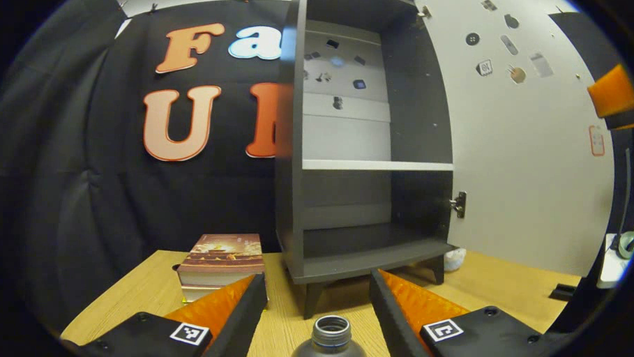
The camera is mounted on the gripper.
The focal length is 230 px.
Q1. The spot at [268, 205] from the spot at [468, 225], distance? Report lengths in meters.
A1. About 0.611 m.

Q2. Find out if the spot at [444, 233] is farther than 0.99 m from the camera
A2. No.

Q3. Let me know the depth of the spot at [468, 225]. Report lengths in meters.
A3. About 0.379 m.

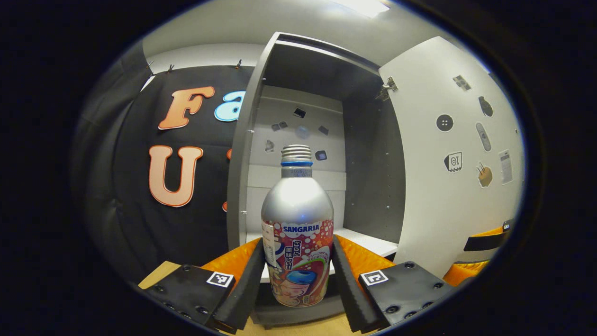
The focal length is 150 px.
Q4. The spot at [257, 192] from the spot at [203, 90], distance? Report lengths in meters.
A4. About 0.689 m.

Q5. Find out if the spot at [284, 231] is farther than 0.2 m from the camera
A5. No.

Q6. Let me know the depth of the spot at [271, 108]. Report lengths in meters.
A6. About 0.512 m.

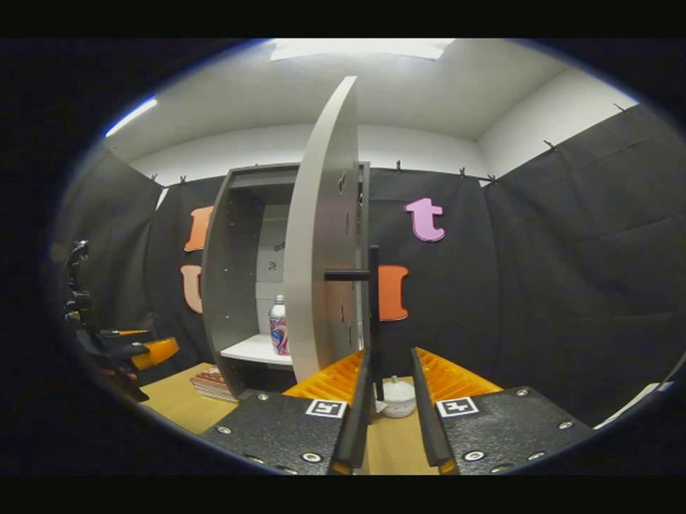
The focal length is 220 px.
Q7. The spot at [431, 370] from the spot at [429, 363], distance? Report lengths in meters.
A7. About 0.010 m.

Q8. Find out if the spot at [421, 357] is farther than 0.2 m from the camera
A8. No.

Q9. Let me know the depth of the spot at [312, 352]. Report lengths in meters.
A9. About 0.117 m.

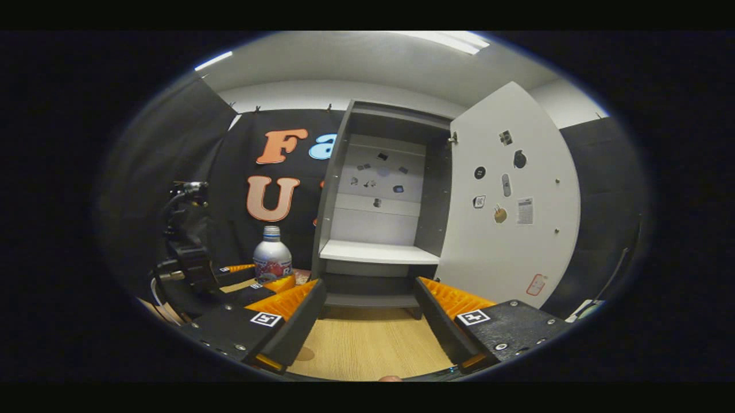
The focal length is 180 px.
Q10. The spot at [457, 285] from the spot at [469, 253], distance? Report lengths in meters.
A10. About 0.105 m.

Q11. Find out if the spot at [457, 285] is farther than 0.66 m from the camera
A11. No.

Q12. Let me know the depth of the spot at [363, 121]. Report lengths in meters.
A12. About 0.579 m.

